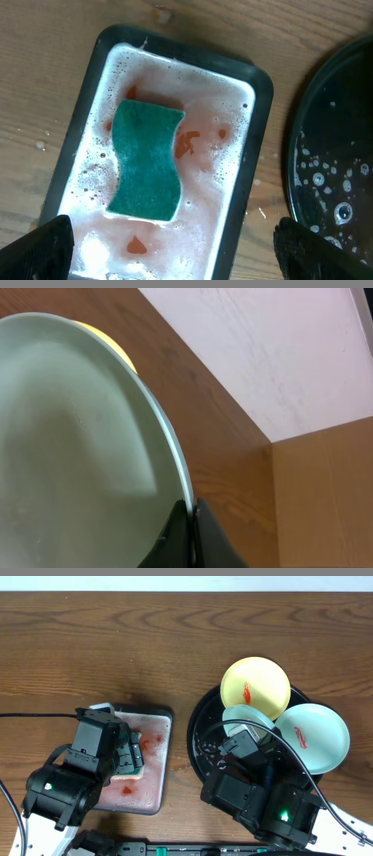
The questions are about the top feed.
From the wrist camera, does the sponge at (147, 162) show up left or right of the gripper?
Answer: left
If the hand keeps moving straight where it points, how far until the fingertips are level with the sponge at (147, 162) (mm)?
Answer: 159 millimeters
